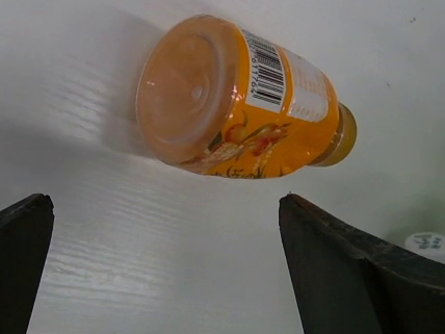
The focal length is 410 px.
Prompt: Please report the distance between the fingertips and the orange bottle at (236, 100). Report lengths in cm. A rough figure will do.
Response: 4 centimetres

